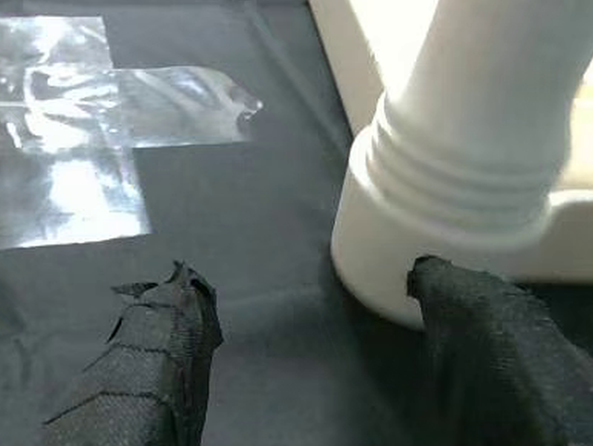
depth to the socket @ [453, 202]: 5.6 in.
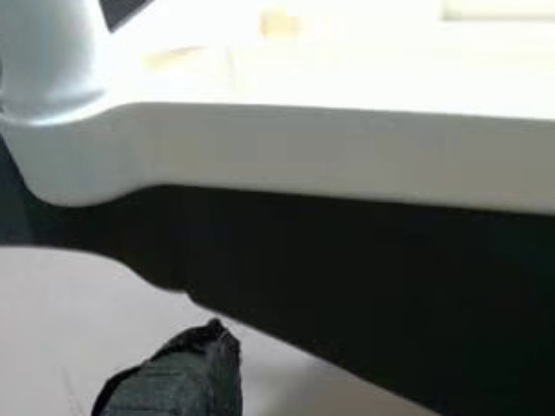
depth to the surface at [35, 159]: 10.9 in.
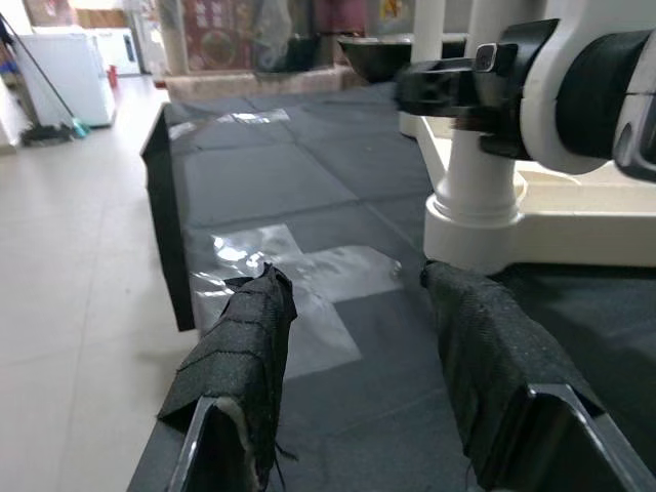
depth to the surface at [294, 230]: 12.0 in.
